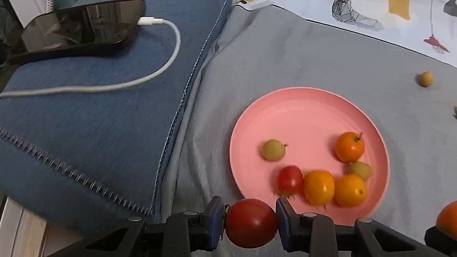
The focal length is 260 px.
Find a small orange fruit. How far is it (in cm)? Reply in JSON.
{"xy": [350, 144], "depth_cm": 29.2}
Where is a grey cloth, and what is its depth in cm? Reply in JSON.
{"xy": [445, 160], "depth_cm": 31.4}
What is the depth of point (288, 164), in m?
0.30
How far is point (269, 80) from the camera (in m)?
0.37
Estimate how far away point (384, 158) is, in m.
0.29
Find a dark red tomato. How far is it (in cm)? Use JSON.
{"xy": [251, 222], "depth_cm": 12.6}
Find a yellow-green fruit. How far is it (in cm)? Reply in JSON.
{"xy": [361, 169], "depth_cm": 28.3}
